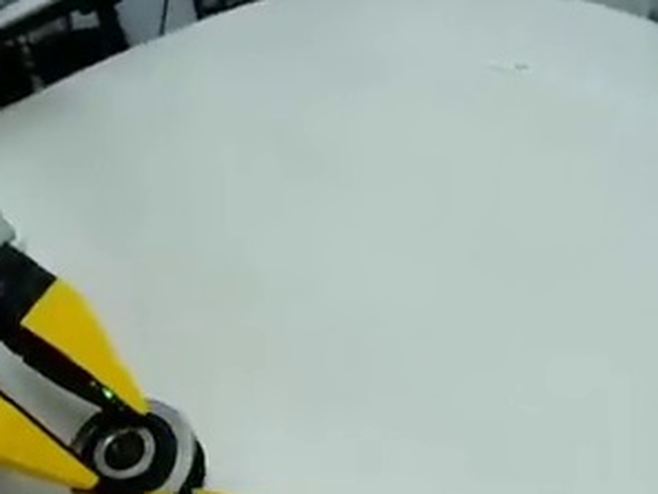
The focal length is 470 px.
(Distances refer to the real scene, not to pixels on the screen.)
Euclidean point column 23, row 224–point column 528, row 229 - 29.2 cm
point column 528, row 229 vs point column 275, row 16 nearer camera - point column 528, row 229
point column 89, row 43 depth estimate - 207.5 cm
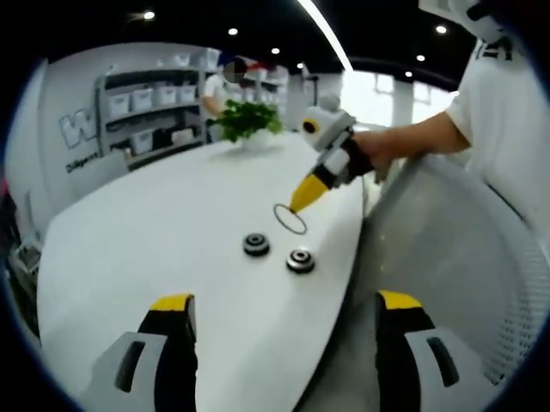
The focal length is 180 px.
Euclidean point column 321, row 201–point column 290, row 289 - 26.5 cm
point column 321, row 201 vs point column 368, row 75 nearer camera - point column 321, row 201
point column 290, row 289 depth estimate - 22.5 cm
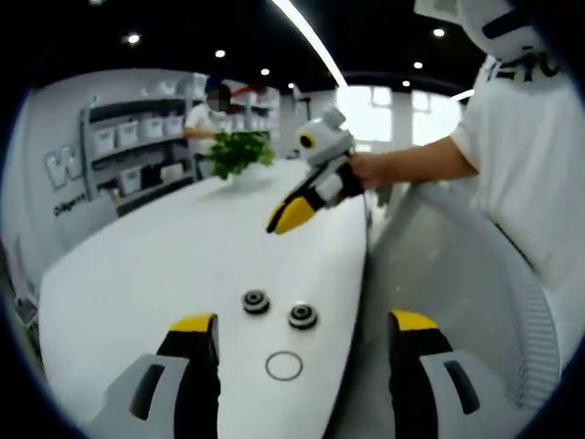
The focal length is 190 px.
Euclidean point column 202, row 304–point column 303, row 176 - 96.4 cm
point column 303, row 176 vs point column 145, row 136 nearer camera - point column 303, row 176
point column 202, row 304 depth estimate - 28.5 cm
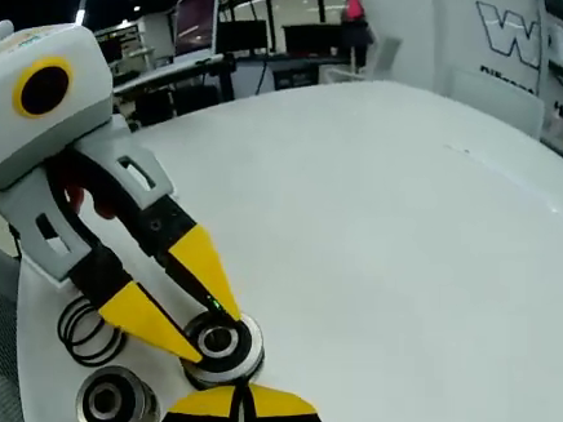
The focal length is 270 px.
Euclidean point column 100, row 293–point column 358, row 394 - 12.9 cm
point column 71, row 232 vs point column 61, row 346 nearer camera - point column 71, row 232
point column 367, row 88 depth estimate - 73.8 cm
